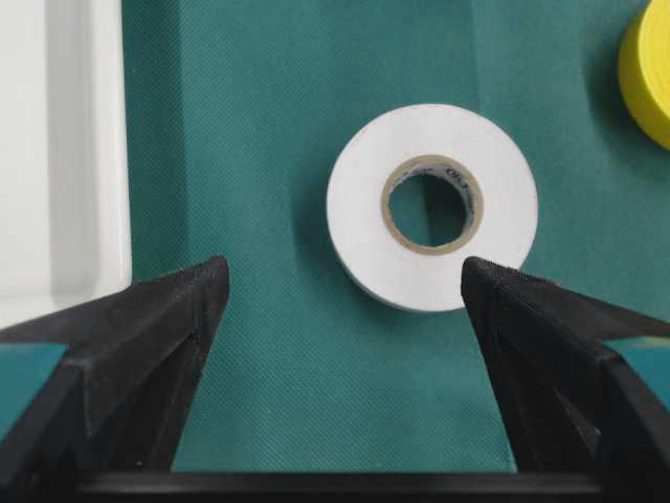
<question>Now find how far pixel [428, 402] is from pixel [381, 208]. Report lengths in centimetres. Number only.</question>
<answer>7.4</answer>
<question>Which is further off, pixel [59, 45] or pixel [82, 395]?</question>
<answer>pixel [59, 45]</answer>
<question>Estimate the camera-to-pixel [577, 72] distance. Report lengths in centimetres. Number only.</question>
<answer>26.4</answer>
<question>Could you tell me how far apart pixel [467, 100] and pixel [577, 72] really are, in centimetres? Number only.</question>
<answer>4.6</answer>
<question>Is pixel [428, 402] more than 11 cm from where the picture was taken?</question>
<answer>Yes.</answer>
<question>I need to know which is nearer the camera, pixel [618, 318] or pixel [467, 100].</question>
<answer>pixel [618, 318]</answer>
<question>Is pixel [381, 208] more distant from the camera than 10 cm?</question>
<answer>Yes.</answer>
